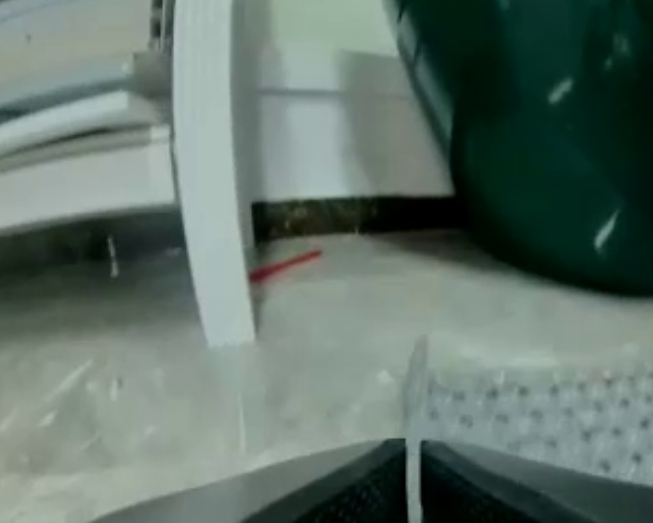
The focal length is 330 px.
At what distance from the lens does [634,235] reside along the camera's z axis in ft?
1.076

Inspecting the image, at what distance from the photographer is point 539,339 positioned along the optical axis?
0.298 metres

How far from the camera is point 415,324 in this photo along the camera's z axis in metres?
0.365

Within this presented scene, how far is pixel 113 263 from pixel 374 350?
0.663 meters

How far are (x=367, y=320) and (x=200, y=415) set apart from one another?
0.210 meters

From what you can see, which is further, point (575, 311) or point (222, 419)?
point (575, 311)

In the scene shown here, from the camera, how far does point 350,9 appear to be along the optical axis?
0.861m

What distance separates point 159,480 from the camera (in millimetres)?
193

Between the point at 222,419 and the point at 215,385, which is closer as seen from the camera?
the point at 222,419

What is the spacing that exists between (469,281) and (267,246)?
44.8 centimetres

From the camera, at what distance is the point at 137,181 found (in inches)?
11.75

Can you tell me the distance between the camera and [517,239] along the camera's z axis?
1.568 feet

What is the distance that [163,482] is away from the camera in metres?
0.191

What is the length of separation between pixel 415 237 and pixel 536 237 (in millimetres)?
334

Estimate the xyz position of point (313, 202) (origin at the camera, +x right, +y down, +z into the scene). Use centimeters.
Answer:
(-3.2, -13.8, 78.6)

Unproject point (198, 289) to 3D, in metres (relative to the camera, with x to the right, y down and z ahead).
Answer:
(-0.129, 0.027, 0.335)

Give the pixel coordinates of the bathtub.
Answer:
(589,7)

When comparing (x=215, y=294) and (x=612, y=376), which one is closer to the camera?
(x=612, y=376)
